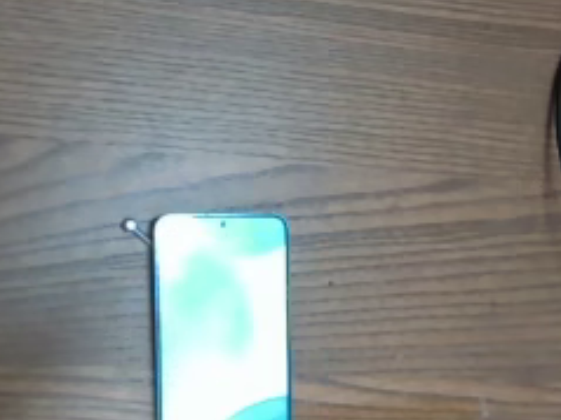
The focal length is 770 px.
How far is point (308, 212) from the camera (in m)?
0.433
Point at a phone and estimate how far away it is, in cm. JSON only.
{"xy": [221, 357], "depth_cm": 41.5}
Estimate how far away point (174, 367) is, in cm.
41.0
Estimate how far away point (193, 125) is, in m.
0.419
